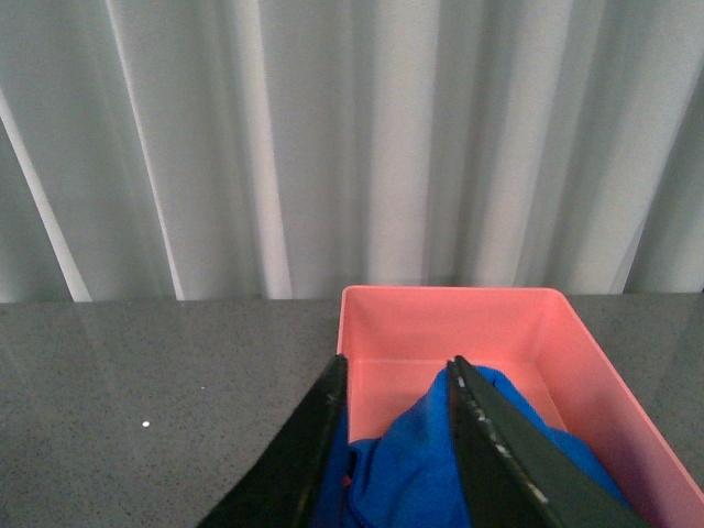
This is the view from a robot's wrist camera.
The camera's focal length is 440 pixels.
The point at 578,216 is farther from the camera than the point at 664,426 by 17.3 cm.
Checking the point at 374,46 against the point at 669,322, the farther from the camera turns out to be the point at 669,322.
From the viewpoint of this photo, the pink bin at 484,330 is 51.9 cm away.
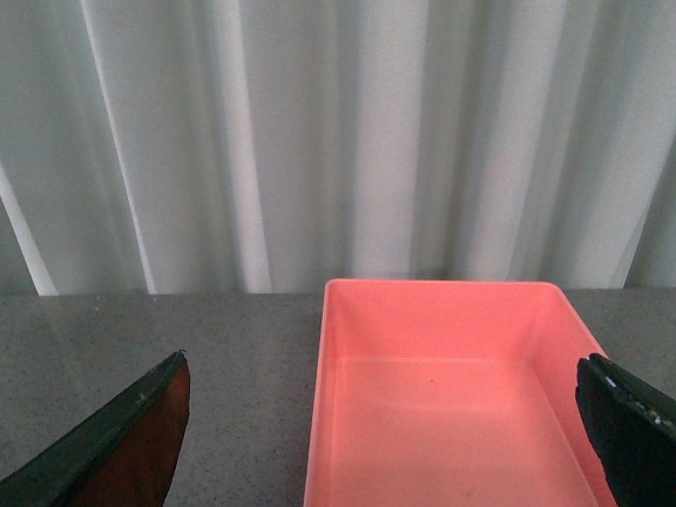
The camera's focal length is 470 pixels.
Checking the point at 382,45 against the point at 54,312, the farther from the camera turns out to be the point at 54,312.
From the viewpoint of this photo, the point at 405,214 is 61.1 cm away.
